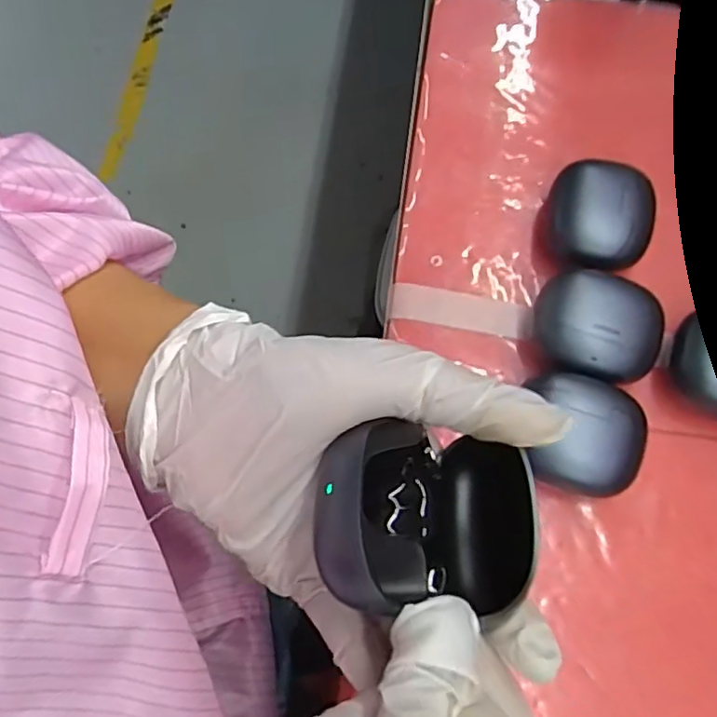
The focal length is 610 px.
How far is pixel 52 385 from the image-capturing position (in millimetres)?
158

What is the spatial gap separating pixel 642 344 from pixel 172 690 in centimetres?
22.7

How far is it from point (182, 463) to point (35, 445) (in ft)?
0.146

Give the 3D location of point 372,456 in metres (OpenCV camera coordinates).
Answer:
(0.004, 0.028, 0.176)

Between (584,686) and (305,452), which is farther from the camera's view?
(584,686)

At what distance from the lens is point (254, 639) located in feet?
0.933

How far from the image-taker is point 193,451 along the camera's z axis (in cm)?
18.6

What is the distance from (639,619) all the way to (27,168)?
31.1cm

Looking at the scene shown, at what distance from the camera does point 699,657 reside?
9.96 inches

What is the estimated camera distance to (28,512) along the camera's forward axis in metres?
0.154

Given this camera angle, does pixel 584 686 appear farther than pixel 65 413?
Yes

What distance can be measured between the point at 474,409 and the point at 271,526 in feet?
0.244

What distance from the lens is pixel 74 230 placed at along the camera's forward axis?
0.225 meters

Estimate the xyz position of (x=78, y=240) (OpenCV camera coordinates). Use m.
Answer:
(-0.103, -0.043, 0.225)

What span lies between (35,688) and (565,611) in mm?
201

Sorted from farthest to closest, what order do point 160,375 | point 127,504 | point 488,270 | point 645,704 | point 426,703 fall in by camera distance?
1. point 488,270
2. point 645,704
3. point 160,375
4. point 127,504
5. point 426,703

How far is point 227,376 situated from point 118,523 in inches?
1.98

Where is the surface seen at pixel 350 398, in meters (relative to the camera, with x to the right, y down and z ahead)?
(-0.002, 0.012, 0.180)

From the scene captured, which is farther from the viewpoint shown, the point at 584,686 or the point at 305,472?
the point at 584,686

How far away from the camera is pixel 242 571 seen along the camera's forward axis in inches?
11.60

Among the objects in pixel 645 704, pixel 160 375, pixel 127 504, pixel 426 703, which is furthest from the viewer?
pixel 645 704

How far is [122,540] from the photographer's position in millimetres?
168

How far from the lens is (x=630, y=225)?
292mm
